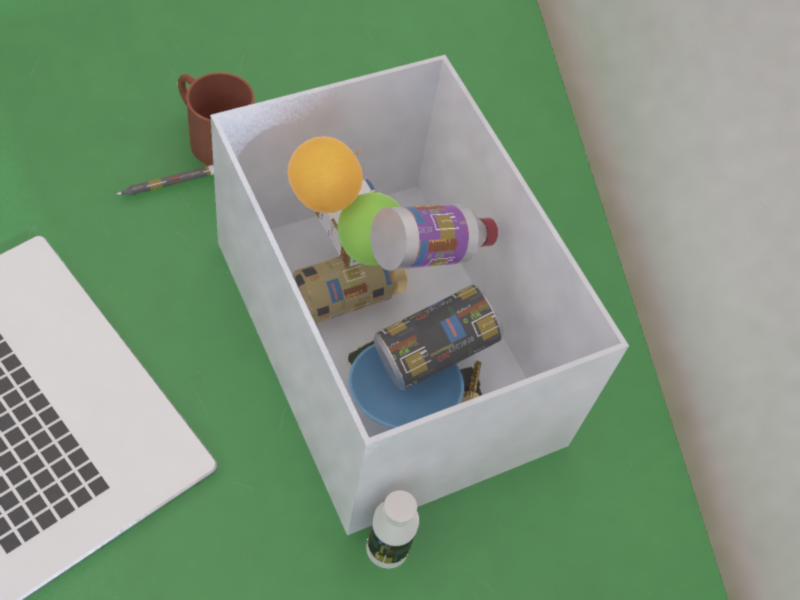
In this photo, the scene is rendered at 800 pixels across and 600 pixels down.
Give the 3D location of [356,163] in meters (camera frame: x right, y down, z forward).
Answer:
(-0.043, -0.136, 1.042)

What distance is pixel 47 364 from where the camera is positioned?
43.25 inches

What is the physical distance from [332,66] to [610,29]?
363mm

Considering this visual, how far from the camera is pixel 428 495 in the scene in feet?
3.47

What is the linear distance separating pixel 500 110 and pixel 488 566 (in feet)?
2.01

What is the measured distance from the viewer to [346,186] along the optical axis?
1.03m

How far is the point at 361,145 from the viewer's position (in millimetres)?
1173

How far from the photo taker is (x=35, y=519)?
3.316 feet

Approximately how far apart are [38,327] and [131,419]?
15.1 centimetres

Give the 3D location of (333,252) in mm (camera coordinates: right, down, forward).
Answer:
(-78, -56, 1226)

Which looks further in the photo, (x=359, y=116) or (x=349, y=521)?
(x=359, y=116)

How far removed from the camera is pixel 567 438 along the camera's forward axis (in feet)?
3.63

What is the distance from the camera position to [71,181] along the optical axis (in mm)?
1241

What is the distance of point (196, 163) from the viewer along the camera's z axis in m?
1.28

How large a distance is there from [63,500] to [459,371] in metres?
0.42

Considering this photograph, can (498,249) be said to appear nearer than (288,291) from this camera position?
No

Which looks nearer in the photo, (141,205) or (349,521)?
(349,521)
